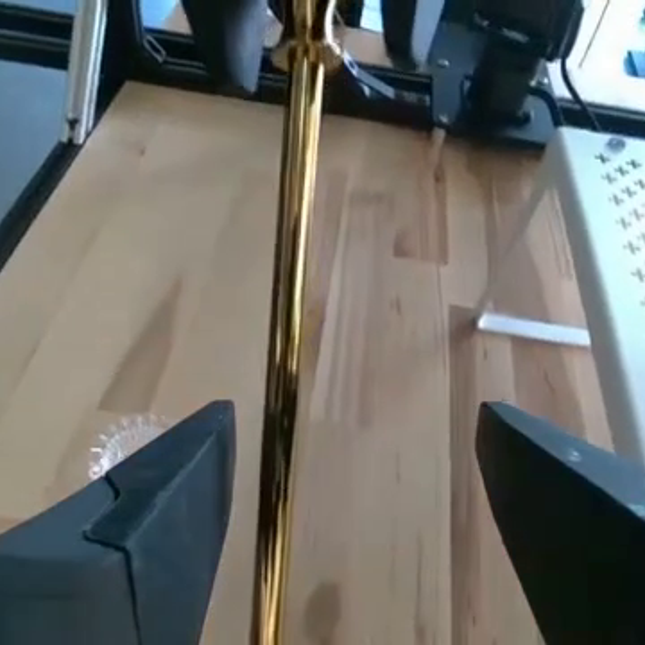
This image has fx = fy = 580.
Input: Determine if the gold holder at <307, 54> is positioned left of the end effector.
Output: yes
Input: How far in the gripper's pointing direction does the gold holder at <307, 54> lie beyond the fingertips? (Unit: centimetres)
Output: About 0.9 cm along the axis.
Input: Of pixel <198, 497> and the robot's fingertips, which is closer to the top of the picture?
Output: The robot's fingertips are closer to the top edge than pixel <198, 497>.
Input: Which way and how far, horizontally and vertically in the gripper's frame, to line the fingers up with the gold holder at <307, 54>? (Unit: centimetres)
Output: It's 1.1 cm to the left and 6.3 cm up.
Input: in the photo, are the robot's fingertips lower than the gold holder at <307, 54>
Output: Yes.
